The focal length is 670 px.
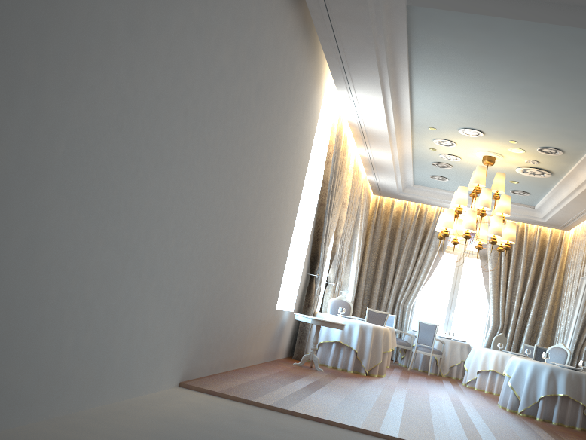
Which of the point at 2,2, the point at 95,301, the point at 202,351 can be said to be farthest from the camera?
the point at 202,351

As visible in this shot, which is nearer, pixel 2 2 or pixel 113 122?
pixel 2 2

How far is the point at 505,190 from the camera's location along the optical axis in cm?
1478

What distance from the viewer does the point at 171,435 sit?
14.0ft

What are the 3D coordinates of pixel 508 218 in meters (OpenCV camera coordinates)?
(5.36, -0.05, 16.44)

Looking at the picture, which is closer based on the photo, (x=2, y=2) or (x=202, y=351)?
(x=2, y=2)

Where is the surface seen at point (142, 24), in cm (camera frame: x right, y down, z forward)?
(-94, -122, 421)

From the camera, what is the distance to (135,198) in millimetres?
4581

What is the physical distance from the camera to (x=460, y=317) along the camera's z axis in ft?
76.1

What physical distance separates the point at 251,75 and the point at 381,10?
5.52ft

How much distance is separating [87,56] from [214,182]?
97.0 inches

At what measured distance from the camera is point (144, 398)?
5.28 meters

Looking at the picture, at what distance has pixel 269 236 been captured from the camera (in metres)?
8.41

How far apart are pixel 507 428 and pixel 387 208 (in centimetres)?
983

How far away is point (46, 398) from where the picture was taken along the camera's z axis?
3968 millimetres

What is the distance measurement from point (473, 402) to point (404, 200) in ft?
25.4

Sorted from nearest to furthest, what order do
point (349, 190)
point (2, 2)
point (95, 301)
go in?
point (2, 2)
point (95, 301)
point (349, 190)

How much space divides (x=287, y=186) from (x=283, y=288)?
2.70 m

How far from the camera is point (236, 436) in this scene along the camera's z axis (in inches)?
183

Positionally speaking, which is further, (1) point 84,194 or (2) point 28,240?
(1) point 84,194

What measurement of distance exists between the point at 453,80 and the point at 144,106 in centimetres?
568

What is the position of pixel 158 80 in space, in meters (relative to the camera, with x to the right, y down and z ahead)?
(-0.91, -0.95, 4.58)

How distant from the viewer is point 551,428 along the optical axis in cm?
916
